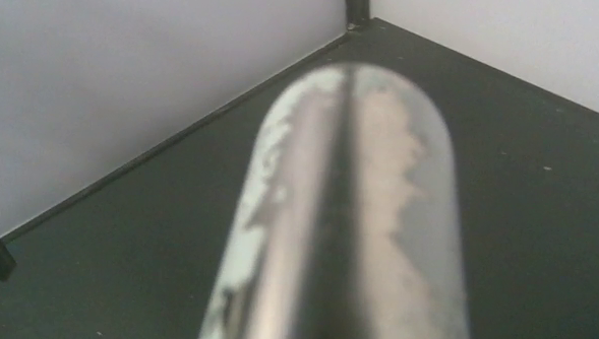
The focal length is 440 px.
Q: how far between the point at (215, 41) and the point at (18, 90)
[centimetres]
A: Roughly 22.3 centimetres in a straight line.
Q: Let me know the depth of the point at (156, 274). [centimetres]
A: 40.9 centimetres from the camera.
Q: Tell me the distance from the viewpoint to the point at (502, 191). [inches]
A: It's about 16.4 inches away.
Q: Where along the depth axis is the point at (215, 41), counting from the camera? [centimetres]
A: About 55.8 centimetres.
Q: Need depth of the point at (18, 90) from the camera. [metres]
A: It's roughly 0.441 metres from the lens.
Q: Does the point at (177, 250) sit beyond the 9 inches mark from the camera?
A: Yes.
